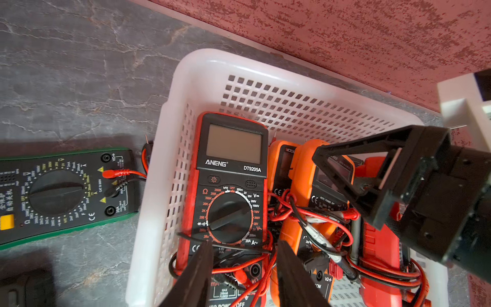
Which is farther from the gripper's fingertips, the red multimeter seen at (231, 186) or the white basket seen at (186, 87)? white basket
If only the gripper can move, must it move right to line up with the green multimeter seen at (66, 191)? Return a boolean. False
Regarding the picture, is the white basket seen at (186, 87) down or up from the green multimeter seen at (66, 191)? up
